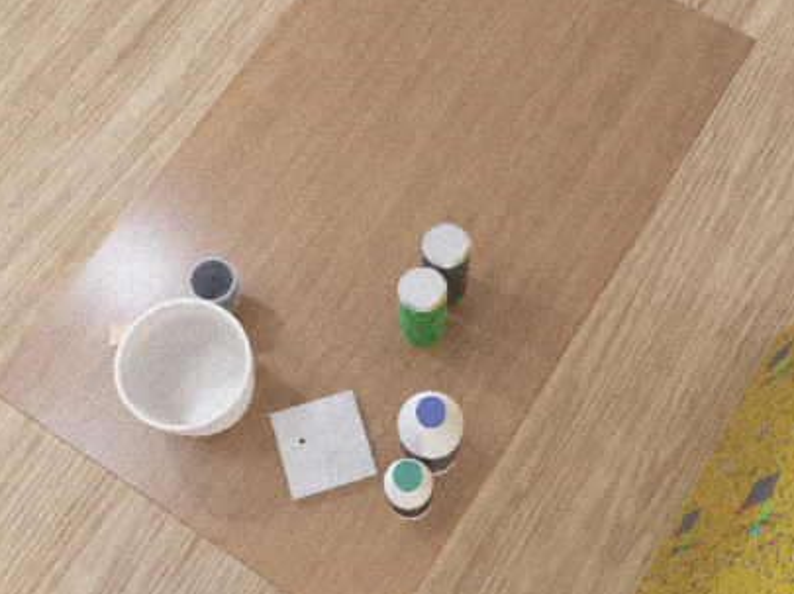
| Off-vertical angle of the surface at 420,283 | 90° |
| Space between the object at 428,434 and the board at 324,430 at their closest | 34 millimetres |
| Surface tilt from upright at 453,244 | 89° |
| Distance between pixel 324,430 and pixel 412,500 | 178 millimetres |
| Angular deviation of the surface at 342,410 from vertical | 90° |
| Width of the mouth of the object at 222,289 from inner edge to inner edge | 50 millimetres |
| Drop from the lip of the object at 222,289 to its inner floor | 67 millimetres |
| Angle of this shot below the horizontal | 69° |
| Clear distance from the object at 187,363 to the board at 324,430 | 28 millimetres |
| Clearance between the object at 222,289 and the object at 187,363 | 9 millimetres |
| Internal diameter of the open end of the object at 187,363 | 140 millimetres |
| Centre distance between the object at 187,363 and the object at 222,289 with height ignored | 110 millimetres |
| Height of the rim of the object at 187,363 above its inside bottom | 100 millimetres |
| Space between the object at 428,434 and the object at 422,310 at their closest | 87 millimetres |
